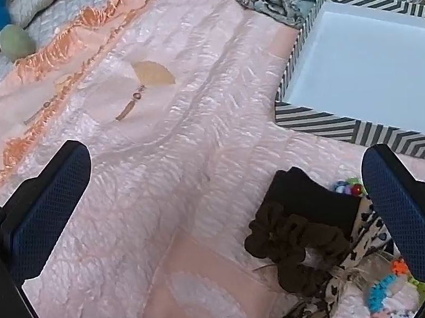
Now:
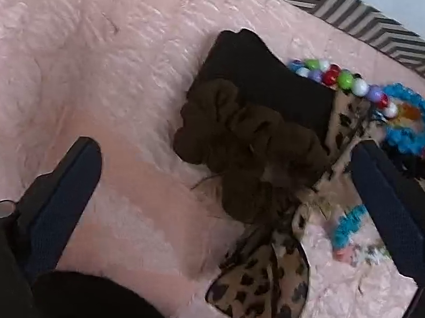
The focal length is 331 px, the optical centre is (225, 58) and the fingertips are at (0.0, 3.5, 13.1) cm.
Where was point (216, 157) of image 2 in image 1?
[274, 253]
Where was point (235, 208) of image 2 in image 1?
[287, 285]
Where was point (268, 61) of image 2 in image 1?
[310, 186]
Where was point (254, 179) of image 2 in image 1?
[296, 264]
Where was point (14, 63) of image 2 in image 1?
[140, 203]
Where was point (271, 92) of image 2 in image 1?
[311, 206]
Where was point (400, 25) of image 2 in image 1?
[420, 133]
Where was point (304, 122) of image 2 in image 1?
[335, 223]
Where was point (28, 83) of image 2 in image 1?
[150, 215]
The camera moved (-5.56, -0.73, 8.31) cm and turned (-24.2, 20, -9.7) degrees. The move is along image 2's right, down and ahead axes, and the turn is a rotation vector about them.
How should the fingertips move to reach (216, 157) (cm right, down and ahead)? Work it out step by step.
Same point in image 1: (274, 253)
Lens distortion: significant, but it mostly cancels in the depth
With the camera's turn undone = (274, 253) rotated by (24.2, -20, 9.7) degrees = (138, 92)
Shift in x = 138 - 216 = -78 px
Pixels from centre = 138 - 225 = -87 px
Depth = (focal length · move right - pixels from centre · move ahead) / shift = (331 · (-5.56) - (-87) · 8.31) / (-78) = (-1840.36 - (-722.97)) / (-78) = -1117.39 / (-78) = 14.3 cm
Right of the camera ≈ -0.4 cm
Down from the camera ≈ 4.5 cm
From the fingertips = (right, down, depth) - fingertips = (-0.4, 4.5, 14.3) - (0.0, 3.5, 13.1) = (-0.4, 1.0, 1.2) cm
Would the fingertips close on that exact spot? maybe
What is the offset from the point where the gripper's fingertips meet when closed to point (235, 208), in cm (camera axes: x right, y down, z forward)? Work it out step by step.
Same point in image 1: (287, 285)
Lens distortion: too large to triangulate
Depth ≈ 14.6 cm
Right of the camera ≈ 0.5 cm
Down from the camera ≈ 7.2 cm
From the fingertips = (right, down, depth) - fingertips = (0.5, 7.2, 14.6) - (0.0, 3.5, 13.1) = (0.5, 3.7, 1.5) cm
Would the fingertips close on that exact spot? no
